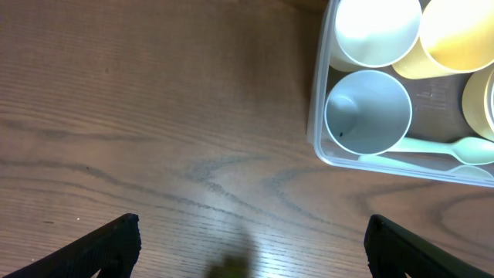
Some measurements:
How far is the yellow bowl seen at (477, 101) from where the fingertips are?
31.2 centimeters
